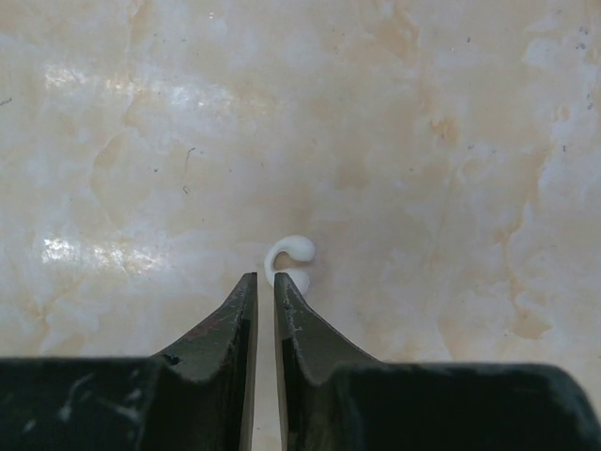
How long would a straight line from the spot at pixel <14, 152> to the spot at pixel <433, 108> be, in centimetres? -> The spot at pixel <14, 152> and the spot at pixel <433, 108> sit about 19.1 centimetres from each other.
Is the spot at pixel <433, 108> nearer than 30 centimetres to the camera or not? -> yes
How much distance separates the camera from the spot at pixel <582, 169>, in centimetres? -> From the lens, the spot at pixel <582, 169> is about 20.6 centimetres away.
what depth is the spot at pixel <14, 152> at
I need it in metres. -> The camera is separated from the spot at pixel <14, 152> by 0.172 metres.
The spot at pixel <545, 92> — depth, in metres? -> From where the picture was taken, the spot at pixel <545, 92> is about 0.197 metres away.
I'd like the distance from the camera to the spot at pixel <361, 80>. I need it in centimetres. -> The z-distance from the camera to the spot at pixel <361, 80> is 18.6 centimetres.
